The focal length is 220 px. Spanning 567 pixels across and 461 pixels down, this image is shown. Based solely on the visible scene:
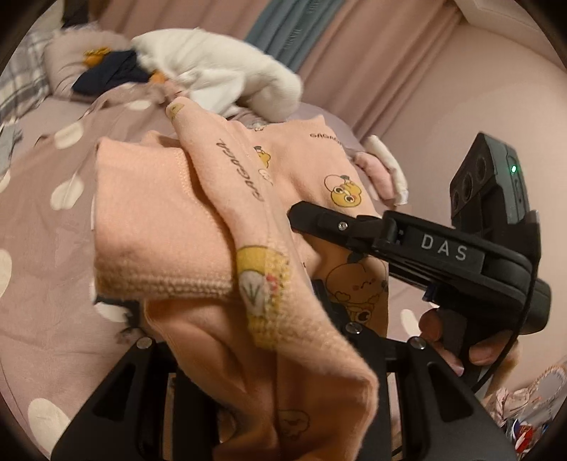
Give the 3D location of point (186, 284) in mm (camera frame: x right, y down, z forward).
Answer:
(-31, 17, 64)

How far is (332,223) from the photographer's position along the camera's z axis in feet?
0.361

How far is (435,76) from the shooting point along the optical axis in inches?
40.67

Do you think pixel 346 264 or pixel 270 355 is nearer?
pixel 270 355

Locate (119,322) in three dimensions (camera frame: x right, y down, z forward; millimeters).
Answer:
(-152, 83, 146)

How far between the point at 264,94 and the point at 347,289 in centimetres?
57.2

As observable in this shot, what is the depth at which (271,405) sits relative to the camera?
2.48 inches

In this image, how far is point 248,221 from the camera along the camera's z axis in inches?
2.87

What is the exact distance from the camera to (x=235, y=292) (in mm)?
71

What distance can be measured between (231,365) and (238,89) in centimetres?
57.3

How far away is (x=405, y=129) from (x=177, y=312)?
5.834 ft

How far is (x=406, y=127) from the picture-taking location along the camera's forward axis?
132.3 cm

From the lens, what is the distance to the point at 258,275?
6.6 cm

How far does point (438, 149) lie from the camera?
1092mm

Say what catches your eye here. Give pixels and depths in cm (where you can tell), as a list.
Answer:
- small pink garment (383, 170): 71.8 cm
- small peach garment (160, 220)
- navy garment (110, 75)
- dotted bedspread (53, 248)
- white fluffy cloth (220, 71): 42.6 cm

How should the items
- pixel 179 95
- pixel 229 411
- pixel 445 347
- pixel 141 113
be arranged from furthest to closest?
pixel 179 95 → pixel 141 113 → pixel 445 347 → pixel 229 411

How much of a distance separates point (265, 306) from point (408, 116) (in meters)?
1.812

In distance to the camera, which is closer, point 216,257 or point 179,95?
point 216,257
